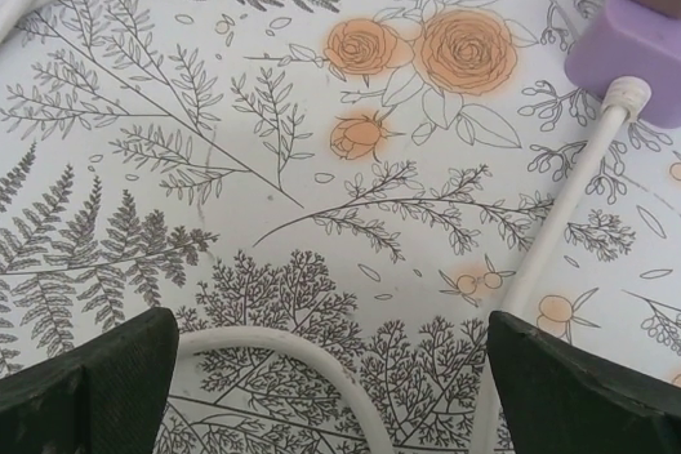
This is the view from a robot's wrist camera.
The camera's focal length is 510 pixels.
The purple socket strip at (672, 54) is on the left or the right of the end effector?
right

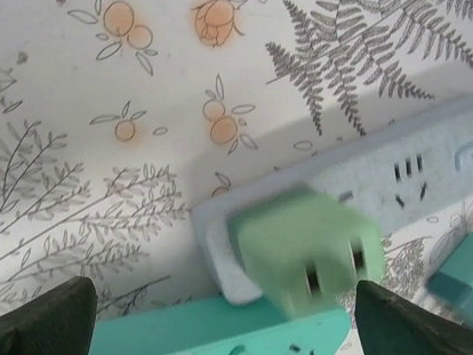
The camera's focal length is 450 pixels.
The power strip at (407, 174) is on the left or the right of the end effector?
right

